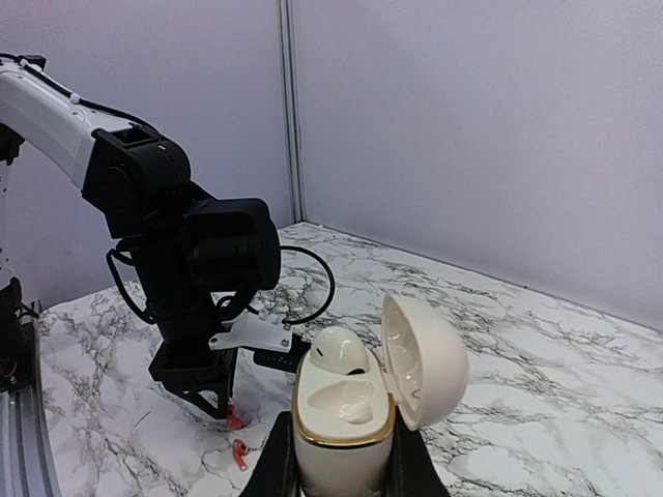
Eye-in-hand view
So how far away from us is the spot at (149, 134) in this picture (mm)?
270 millimeters

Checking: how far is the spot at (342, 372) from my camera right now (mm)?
87 millimeters

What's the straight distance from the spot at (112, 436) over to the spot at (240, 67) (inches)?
33.4 inches

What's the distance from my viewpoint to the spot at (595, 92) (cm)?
40.6 centimeters

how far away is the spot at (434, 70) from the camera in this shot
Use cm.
61.2 centimeters

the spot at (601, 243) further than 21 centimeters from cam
Yes

